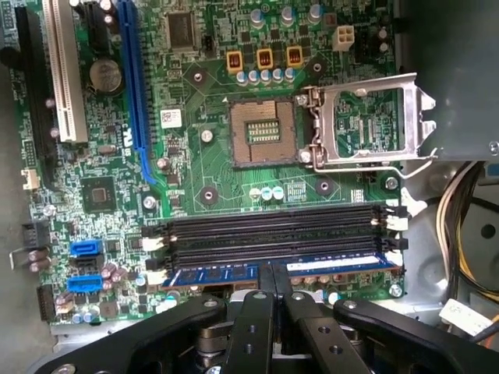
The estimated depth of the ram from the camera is 7.2 inches.
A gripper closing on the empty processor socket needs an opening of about 1.6 inches.
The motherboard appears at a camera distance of 7.9 inches.
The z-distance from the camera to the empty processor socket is 7.7 inches.
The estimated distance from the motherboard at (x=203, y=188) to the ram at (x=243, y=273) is 2.3 inches.
